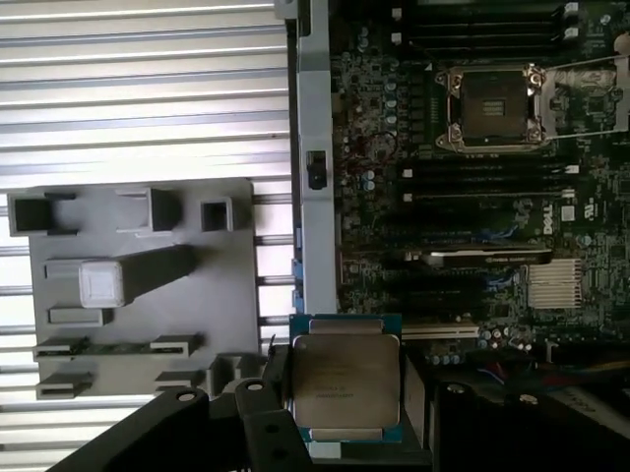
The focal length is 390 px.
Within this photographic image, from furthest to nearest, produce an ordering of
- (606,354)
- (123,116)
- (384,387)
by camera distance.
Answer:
(123,116) → (606,354) → (384,387)

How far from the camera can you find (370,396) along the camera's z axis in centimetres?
15.5

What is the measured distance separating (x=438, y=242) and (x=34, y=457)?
1.499ft

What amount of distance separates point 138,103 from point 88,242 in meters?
0.142

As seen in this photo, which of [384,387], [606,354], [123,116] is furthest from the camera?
[123,116]

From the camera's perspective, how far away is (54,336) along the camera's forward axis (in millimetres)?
376

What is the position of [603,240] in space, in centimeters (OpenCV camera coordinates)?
(26.3, 0.0, 35.2)

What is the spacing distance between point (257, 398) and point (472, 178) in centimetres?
30.3

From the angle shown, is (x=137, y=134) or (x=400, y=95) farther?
(x=137, y=134)

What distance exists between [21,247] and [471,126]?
0.444 m

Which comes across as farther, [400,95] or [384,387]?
[400,95]

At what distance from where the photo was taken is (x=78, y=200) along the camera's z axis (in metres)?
0.371

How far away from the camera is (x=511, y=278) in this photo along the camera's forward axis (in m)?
0.353

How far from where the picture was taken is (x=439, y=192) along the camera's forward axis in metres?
0.342

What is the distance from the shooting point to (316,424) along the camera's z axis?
156 mm

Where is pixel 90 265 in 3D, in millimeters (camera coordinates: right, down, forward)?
(-137, 15, 233)

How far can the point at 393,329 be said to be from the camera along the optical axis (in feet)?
0.529

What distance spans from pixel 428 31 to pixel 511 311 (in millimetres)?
262

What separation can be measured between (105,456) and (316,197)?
0.481ft

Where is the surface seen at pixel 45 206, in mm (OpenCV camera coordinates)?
(-257, -32, 366)

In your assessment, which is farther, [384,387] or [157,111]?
[157,111]

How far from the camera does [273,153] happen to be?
0.370 metres

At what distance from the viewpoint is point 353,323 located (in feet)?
0.521
